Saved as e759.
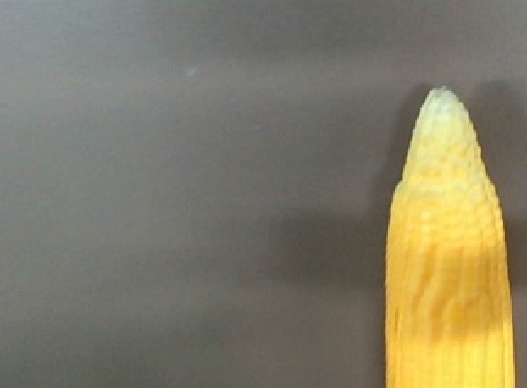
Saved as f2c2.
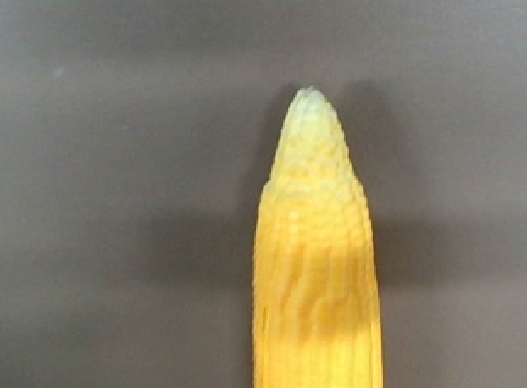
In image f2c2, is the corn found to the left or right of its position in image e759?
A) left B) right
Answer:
A) left
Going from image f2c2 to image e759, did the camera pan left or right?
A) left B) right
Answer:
A) left
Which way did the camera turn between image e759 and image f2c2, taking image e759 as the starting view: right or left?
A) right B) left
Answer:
A) right
